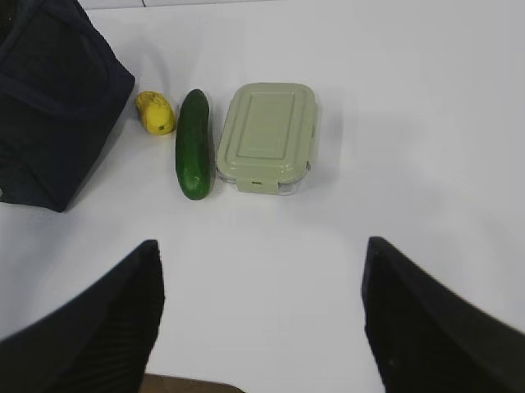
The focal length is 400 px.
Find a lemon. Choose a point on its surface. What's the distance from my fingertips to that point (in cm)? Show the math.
Where the fingertips would meet: pixel (260, 265), depth ≈ 12.1 cm
Lemon: pixel (157, 111), depth ≈ 51.1 cm
Forward = object depth − fingertip depth = 51.1 − 12.1 = 39.0 cm
Right of the fingertips ≈ -13.5 cm
Down from the fingertips ≈ -11.4 cm
Distance = √(forward² + right² + down²) = √(39.0² + (-13.5)² + (-11.4)²) = 42.8 cm
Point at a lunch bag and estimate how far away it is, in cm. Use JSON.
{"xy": [53, 107], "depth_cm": 42.9}
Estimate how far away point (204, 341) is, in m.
0.395
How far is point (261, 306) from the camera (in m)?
0.405
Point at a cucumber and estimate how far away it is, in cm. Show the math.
Location: (194, 143)
Opposite edges: (175, 144), (212, 144)
Apparent size = 212 − 175 = 37 px
Actual size ≈ 4.3 cm
Distance = focal length × actual size ÷ apparent size = 400 × 4.3 ÷ 37 = 46.5 cm
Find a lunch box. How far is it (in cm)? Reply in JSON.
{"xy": [268, 135], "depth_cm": 43.9}
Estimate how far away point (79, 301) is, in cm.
8.5
